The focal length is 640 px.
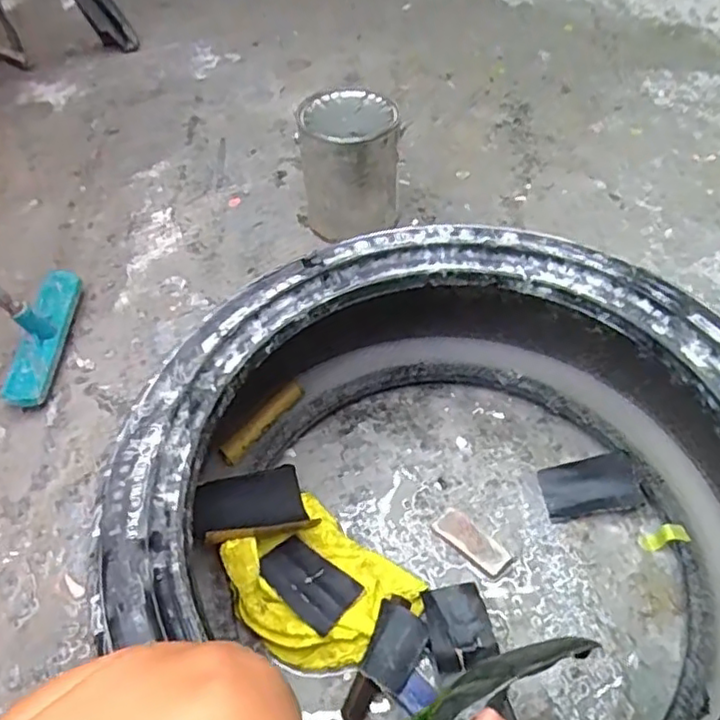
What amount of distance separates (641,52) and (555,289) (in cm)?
109.8

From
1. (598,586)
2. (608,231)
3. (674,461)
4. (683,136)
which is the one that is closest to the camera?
(598,586)

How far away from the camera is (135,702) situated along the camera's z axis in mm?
339

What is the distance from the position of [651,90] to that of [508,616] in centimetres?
120.3

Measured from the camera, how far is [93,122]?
1.340m

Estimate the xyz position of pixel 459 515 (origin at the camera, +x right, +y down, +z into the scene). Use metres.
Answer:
(0.123, 0.192, 0.797)

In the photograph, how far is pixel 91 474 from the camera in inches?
33.83

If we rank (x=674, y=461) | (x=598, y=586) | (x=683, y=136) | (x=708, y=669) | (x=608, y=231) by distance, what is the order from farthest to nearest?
1. (x=683, y=136)
2. (x=608, y=231)
3. (x=674, y=461)
4. (x=598, y=586)
5. (x=708, y=669)

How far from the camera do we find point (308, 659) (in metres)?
0.700

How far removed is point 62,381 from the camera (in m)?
0.959

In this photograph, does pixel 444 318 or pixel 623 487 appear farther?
pixel 444 318

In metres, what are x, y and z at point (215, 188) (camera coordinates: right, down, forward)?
(-0.281, -0.334, 1.253)

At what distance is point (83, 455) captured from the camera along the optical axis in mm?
880

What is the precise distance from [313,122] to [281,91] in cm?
54.1

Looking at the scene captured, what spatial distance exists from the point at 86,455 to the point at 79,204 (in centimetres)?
56.8

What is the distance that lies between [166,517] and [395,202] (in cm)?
74.8

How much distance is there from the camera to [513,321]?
0.881 metres

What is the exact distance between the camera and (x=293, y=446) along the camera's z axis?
0.860 m

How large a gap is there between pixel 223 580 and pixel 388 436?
0.941 feet

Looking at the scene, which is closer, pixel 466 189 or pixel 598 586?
pixel 598 586

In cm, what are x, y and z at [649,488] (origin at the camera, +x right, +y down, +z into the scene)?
(35.4, 15.7, 78.7)

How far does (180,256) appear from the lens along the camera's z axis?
1127mm
